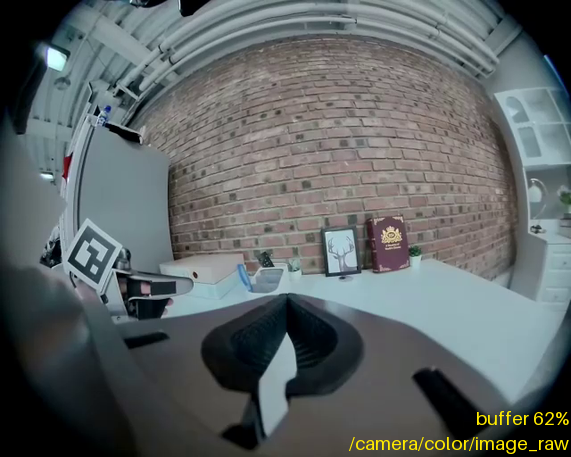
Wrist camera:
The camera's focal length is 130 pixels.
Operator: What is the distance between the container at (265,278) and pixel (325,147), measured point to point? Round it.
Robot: That's roughly 60 cm.
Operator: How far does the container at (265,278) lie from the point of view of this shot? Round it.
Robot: Maybe 42 cm.
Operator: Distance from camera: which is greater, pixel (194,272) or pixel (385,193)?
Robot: Pixel (385,193) is deeper.
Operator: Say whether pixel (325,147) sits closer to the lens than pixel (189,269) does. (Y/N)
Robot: N
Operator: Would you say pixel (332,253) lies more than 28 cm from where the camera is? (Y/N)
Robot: Y
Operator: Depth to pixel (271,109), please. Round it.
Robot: Around 58 cm.
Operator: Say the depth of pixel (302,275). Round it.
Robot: Pixel (302,275) sits about 59 cm away.
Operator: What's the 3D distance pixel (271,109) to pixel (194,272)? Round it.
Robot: About 85 cm.
